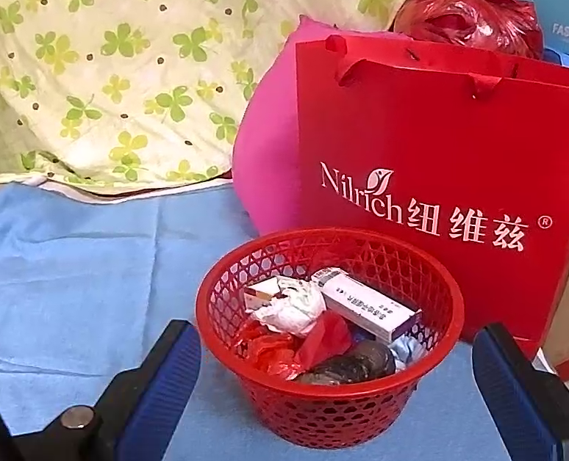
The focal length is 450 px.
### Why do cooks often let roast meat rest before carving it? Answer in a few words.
To keep the juices in

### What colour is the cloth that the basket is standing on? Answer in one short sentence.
The cloth under the basket is blue.

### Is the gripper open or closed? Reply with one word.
Open

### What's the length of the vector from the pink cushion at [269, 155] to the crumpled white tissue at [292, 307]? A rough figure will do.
326 millimeters

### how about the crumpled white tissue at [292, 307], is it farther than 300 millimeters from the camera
yes

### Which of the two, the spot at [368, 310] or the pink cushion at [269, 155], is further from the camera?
the pink cushion

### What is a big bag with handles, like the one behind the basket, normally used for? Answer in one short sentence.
It is normally used for carrying shopping or gifts.

